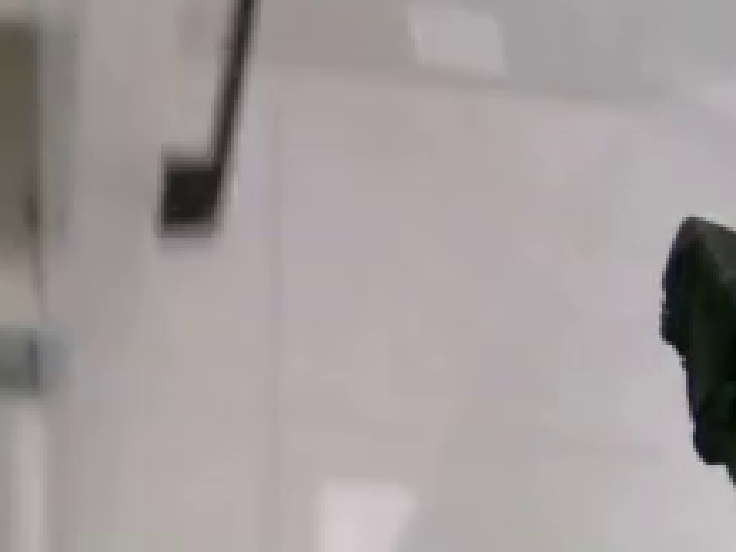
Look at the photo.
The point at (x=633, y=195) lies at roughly 1204 mm from the camera.
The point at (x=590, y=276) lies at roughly 1113 mm from the camera.
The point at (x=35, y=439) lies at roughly 860 mm from the camera.
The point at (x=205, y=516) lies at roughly 853 mm from the camera.
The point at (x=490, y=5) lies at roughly 1297 mm from the camera.
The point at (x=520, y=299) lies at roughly 1074 mm from the camera.
